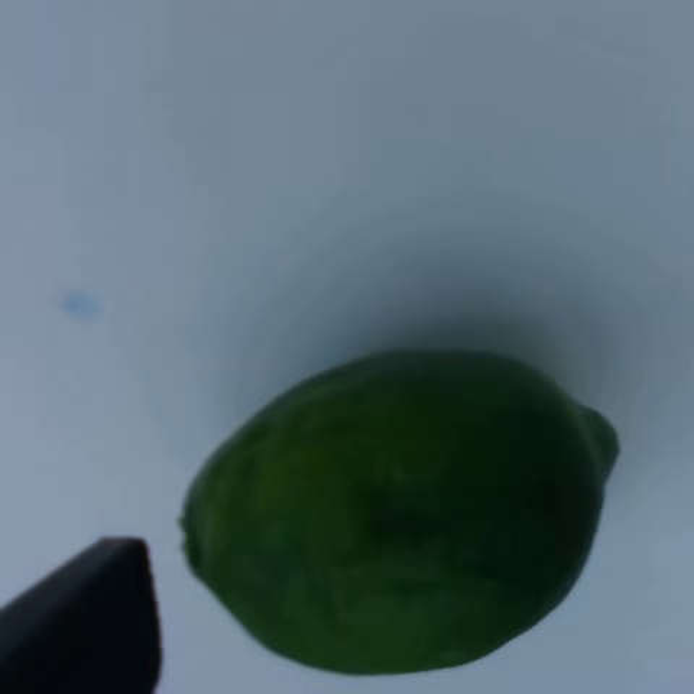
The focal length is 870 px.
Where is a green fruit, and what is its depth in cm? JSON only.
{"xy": [398, 508], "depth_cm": 16.0}
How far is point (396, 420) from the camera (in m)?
0.167
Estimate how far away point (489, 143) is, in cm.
20.4
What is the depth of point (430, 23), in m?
0.200
